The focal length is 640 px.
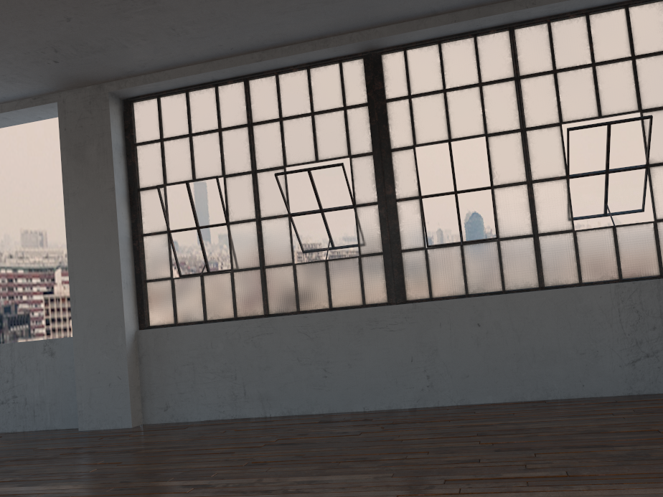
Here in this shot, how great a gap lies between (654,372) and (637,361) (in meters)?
0.14

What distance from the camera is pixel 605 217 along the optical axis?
1407 cm

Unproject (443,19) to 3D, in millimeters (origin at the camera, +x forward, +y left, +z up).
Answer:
(5389, -933, 1910)

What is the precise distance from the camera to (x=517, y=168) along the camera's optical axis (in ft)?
17.7

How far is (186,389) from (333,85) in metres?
3.11

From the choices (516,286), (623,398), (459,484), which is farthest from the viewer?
(516,286)

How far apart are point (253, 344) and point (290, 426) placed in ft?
3.27

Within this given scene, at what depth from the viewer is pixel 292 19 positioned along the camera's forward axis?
17.2 feet

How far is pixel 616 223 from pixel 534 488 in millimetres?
12706

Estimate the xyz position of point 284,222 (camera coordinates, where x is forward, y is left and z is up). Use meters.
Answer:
(5.86, 0.43, 0.24)

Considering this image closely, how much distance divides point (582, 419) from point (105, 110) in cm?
494

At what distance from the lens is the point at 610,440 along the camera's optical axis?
11.4 feet

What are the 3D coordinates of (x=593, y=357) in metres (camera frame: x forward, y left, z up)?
(5.03, -2.09, -0.87)

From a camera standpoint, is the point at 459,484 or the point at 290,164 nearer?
the point at 459,484

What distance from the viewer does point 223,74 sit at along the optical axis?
598 centimetres

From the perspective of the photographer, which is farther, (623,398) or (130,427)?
(130,427)

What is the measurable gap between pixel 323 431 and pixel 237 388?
4.48 feet

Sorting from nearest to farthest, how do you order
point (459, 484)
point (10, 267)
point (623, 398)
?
1. point (459, 484)
2. point (623, 398)
3. point (10, 267)

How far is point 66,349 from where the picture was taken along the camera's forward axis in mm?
6235

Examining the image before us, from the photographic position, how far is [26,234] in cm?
1006

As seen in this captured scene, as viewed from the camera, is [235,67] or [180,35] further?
[235,67]

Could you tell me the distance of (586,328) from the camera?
506 cm

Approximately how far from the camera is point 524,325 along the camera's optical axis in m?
5.18
